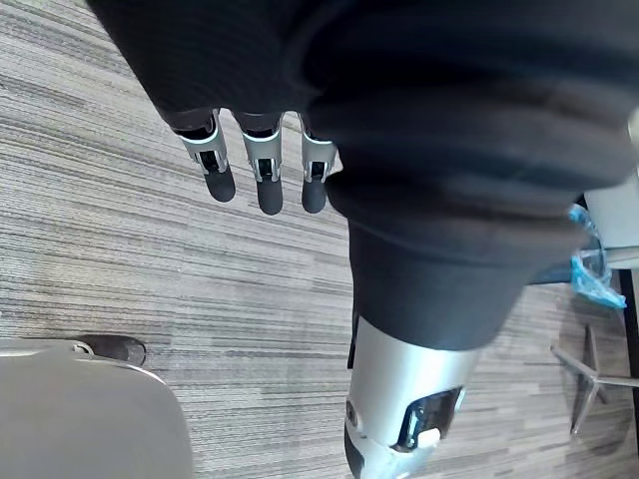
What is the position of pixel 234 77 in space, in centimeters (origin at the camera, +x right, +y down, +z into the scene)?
(-2.2, -4.1, 7.2)

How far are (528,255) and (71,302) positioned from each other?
59.0 centimetres

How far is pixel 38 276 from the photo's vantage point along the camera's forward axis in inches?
17.51

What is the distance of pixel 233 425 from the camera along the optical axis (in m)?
0.552

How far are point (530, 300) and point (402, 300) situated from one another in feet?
3.655

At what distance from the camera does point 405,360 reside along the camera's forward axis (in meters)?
0.073

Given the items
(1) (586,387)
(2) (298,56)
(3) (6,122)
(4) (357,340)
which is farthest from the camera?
(1) (586,387)

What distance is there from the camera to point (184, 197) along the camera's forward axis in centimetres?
55.0

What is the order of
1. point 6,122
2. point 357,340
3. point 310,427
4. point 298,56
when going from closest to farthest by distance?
point 298,56 < point 357,340 < point 6,122 < point 310,427

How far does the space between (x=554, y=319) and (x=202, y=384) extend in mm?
1087

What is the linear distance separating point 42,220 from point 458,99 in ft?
1.983

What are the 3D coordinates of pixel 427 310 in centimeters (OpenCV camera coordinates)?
(2.2, 1.4, 6.6)

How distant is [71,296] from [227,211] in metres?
0.274

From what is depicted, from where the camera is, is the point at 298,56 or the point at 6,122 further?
the point at 6,122

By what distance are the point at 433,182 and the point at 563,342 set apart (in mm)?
1270

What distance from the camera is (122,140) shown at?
512 mm

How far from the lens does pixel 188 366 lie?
1.722ft

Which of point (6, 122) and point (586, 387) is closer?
point (6, 122)

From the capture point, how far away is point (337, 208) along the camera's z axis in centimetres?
7.2

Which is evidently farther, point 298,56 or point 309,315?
point 309,315

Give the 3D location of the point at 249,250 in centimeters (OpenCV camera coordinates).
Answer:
(-15.5, 0.4, 59.7)

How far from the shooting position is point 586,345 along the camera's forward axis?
1.074 m

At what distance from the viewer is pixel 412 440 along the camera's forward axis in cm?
8.5
